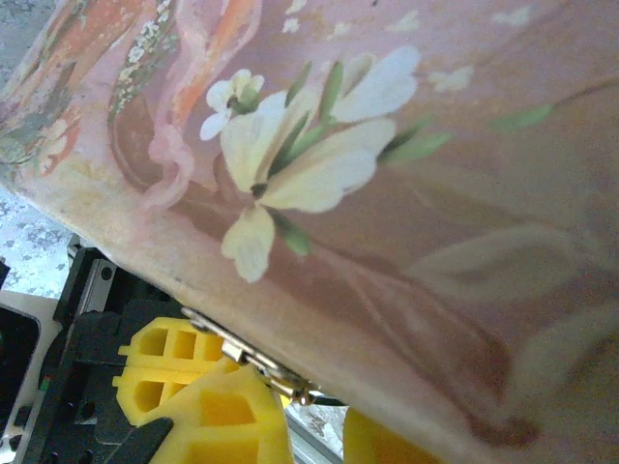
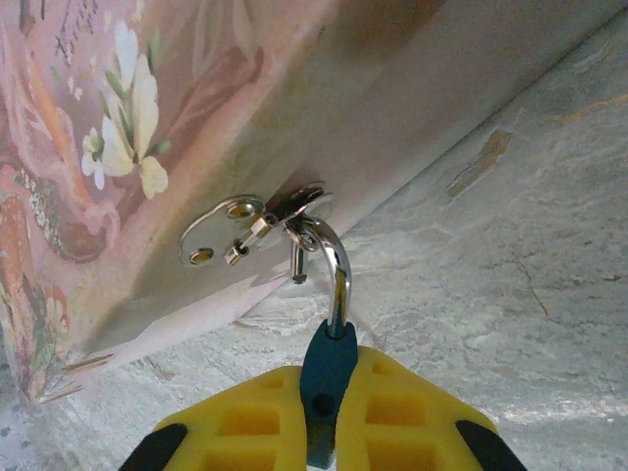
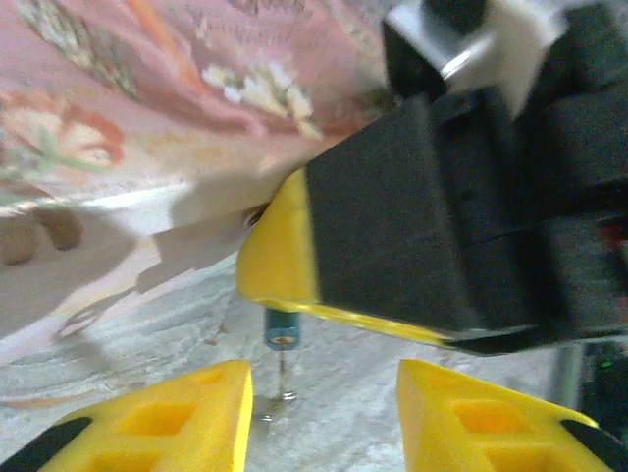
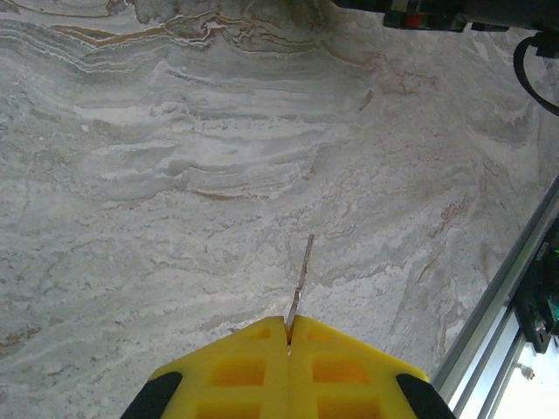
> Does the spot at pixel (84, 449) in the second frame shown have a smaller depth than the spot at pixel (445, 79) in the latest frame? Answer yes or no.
No.
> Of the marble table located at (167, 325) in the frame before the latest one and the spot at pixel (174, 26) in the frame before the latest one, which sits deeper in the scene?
The marble table located at (167, 325) in the frame before the latest one.
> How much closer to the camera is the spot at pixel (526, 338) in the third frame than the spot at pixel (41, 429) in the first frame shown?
4.6 cm.
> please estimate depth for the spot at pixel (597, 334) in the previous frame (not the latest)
6.6 cm.
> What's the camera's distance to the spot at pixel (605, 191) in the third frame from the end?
9.7 cm.
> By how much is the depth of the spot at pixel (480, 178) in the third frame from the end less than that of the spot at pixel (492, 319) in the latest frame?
19.5 cm.
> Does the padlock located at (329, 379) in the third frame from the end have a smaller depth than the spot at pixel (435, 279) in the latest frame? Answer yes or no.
Yes.
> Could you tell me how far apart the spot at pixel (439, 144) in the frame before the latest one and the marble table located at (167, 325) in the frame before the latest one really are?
11.6 cm.
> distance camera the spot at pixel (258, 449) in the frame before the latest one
14.3 cm.
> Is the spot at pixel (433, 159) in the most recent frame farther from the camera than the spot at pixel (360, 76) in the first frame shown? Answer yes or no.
Yes.
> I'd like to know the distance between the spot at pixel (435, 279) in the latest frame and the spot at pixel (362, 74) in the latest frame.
16.1 cm.
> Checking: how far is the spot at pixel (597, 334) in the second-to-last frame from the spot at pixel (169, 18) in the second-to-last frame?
12.1 cm.
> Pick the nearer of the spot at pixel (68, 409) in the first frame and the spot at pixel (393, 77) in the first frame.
The spot at pixel (393, 77) in the first frame.
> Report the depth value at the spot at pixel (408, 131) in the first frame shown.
7.2 cm.
